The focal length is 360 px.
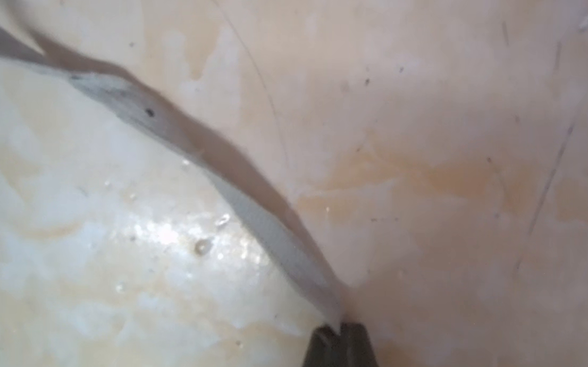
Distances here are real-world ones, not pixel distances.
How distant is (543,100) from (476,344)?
0.062 m

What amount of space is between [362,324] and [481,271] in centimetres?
3.4

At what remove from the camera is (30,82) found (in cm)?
9.8

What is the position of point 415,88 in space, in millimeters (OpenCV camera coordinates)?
(29, -21, 81)

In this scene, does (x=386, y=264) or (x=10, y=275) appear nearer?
(x=386, y=264)

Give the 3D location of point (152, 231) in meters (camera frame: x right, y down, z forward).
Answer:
(-0.037, 0.011, 0.103)

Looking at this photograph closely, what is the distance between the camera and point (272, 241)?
0.096m

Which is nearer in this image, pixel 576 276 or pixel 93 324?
pixel 576 276

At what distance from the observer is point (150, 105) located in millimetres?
94

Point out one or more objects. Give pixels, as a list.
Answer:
- lace (174, 125)

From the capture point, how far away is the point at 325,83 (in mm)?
85

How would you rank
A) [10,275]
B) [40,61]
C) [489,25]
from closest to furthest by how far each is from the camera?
[489,25]
[40,61]
[10,275]

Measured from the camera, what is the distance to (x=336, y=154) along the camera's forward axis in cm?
8.9

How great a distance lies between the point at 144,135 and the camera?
0.097 metres

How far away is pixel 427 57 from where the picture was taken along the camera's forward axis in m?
0.079

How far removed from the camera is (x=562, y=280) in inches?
3.39

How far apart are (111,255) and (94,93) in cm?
4.2

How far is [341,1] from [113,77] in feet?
0.193
